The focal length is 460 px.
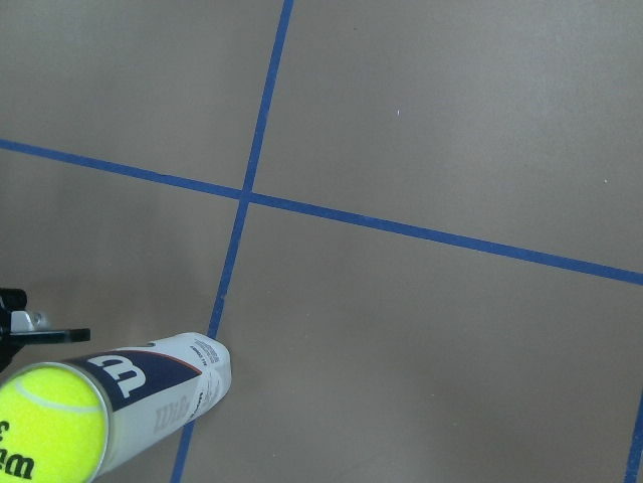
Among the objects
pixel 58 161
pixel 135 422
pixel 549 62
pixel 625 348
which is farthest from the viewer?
pixel 58 161

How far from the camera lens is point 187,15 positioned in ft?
1.628

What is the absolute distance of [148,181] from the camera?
1.604 feet

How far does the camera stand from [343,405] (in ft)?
1.441

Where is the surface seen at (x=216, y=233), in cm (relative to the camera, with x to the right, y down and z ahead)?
(-10.7, -0.6, 47.3)

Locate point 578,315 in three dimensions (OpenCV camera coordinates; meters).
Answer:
(0.229, 0.067, 0.413)

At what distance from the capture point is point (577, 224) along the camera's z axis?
41.9 centimetres

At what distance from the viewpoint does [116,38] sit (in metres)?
0.508

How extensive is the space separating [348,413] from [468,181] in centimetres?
24.6

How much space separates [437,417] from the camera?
42.5cm

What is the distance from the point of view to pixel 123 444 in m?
0.279

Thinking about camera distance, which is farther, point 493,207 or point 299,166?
point 299,166

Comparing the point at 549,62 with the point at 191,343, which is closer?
the point at 191,343

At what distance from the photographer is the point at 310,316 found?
451mm

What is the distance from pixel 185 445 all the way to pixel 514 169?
16.38 inches

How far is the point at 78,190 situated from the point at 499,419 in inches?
18.96

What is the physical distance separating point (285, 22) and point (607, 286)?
0.399 metres

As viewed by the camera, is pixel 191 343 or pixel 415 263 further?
pixel 415 263

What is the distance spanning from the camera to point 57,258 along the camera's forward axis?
499mm

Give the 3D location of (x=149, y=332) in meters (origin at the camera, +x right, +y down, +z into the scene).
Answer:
(-0.177, 0.095, 0.475)

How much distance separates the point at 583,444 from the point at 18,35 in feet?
2.361

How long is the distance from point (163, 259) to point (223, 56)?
22.0 cm

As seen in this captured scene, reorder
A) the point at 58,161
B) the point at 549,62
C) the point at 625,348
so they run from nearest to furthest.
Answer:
1. the point at 625,348
2. the point at 549,62
3. the point at 58,161
